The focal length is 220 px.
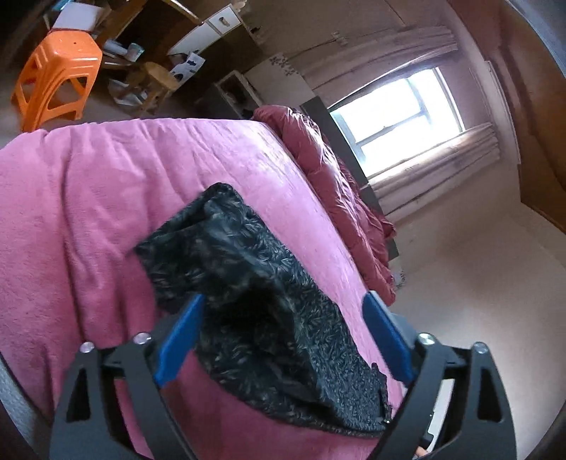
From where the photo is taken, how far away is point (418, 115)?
1.87 m

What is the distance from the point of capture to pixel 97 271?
105 mm

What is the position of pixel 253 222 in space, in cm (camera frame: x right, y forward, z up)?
(-3.7, 27.1, 2.1)

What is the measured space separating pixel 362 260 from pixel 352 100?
156.9cm

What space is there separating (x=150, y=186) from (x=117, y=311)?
119mm

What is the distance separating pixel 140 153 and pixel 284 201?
0.36m

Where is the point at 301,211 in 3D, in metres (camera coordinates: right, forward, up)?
(0.051, 0.613, 0.077)

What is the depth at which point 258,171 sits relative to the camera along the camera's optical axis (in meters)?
0.46

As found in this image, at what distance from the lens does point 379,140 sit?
2108mm

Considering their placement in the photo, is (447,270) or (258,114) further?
(447,270)

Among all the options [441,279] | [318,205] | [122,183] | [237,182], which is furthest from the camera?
[441,279]

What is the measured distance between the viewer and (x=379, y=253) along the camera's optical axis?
6.148ft

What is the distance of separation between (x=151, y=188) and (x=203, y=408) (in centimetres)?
19.6

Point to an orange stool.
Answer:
(57, 71)

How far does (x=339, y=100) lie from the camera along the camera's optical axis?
1.78 meters

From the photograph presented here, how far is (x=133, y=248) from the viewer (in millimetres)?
139

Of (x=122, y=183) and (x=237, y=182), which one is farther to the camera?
(x=237, y=182)

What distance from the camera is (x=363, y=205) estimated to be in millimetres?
1918
